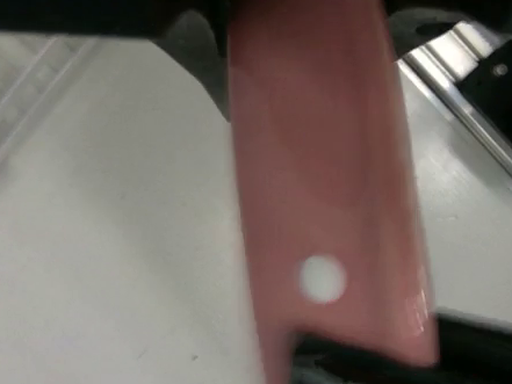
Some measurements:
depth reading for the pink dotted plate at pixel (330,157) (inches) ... 2.8
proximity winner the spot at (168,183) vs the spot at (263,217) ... spot at (263,217)
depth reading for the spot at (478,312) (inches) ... 17.9
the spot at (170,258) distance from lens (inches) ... 17.9
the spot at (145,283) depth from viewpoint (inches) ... 18.0
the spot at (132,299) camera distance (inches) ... 18.1
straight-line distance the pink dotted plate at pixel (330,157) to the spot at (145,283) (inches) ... 16.4
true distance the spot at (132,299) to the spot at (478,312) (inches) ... 13.6
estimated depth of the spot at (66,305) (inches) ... 18.2
